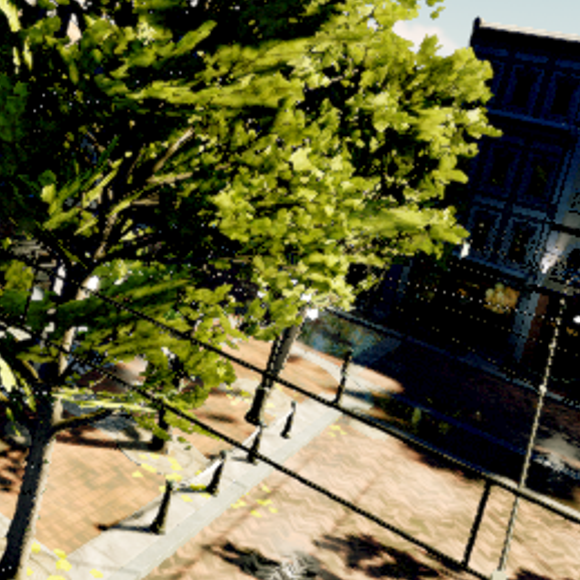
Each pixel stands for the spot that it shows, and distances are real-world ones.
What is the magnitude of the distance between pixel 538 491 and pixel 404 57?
11.4 m

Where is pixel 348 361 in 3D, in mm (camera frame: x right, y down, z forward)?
(1622, 2013, 25132)

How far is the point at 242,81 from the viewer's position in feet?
30.0

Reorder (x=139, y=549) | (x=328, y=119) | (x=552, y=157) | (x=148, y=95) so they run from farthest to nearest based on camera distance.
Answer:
(x=552, y=157) > (x=328, y=119) > (x=139, y=549) > (x=148, y=95)

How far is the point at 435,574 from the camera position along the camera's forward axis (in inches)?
602

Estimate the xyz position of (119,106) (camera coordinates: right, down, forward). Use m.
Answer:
(-1.59, -1.73, 6.47)

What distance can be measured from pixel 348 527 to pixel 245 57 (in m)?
10.5

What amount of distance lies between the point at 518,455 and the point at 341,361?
19.2 ft

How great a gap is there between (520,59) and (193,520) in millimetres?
28155

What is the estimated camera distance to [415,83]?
18.6 meters

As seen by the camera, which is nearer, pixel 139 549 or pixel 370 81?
pixel 139 549

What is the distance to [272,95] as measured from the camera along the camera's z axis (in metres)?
8.48

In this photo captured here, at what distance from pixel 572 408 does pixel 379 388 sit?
9.35m

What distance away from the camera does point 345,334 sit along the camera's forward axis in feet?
100

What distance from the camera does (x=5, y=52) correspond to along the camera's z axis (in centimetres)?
697

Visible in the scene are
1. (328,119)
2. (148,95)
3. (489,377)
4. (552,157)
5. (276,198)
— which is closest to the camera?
(148,95)

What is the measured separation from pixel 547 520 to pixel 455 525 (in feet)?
10.4

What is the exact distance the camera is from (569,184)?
34.4m

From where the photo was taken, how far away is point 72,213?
7.16 m

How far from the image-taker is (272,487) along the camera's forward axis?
52.6 ft

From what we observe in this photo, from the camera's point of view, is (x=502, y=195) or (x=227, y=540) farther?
(x=502, y=195)

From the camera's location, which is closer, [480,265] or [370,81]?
[370,81]

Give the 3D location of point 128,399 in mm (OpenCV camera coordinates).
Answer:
(-1911, 1226, 8623)
